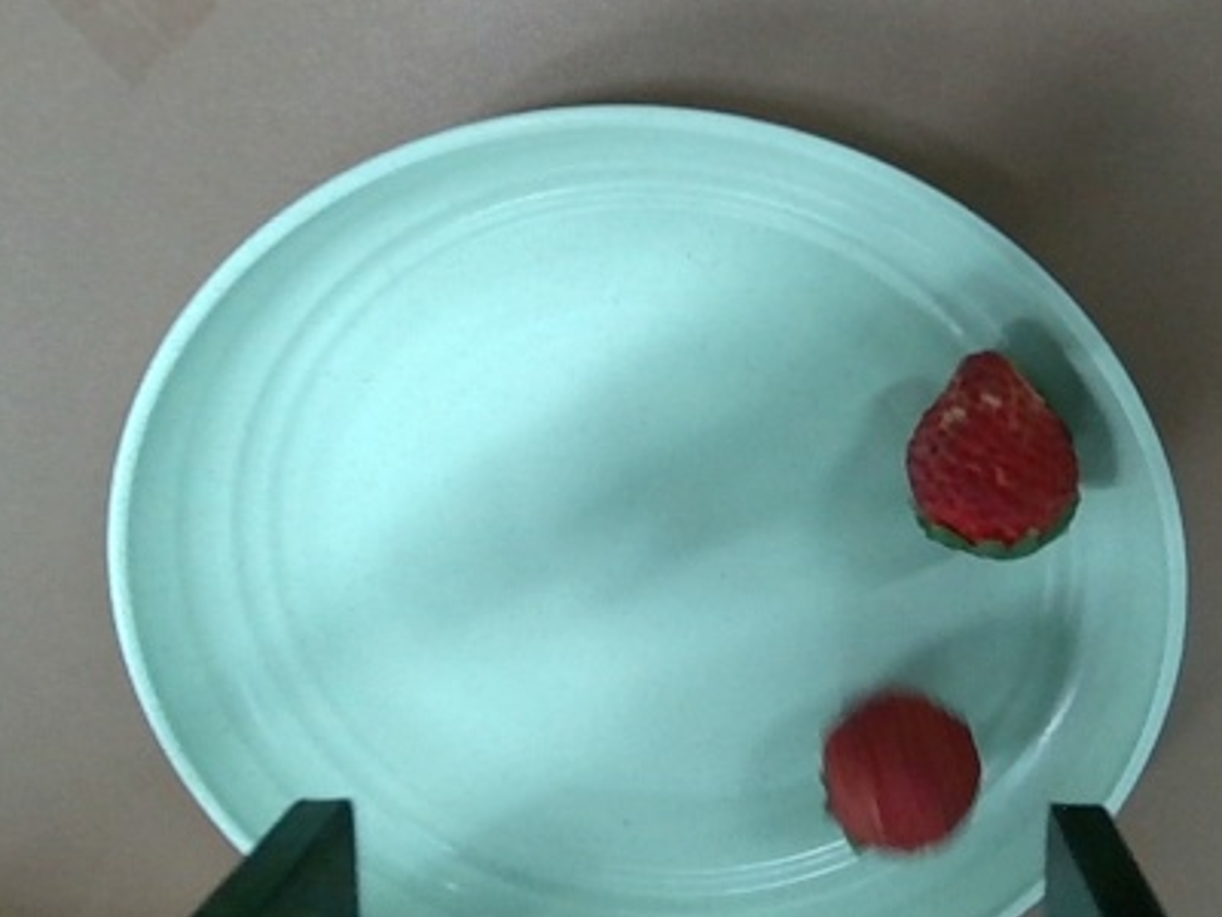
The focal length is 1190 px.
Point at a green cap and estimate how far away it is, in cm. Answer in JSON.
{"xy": [997, 545], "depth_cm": 20.6}
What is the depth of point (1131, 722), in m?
0.229
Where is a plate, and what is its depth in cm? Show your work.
Location: (404, 554)
Endpoints: (111, 567), (1186, 567)
Apparent size = 1186 - 111 = 1075 px
Actual size ≈ 19.2 cm
Distance from the camera = focal length · actual size / apparent size = 1190 · 19.2 / 1075 = 21.3 cm
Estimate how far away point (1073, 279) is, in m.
0.219
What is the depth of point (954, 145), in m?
0.211
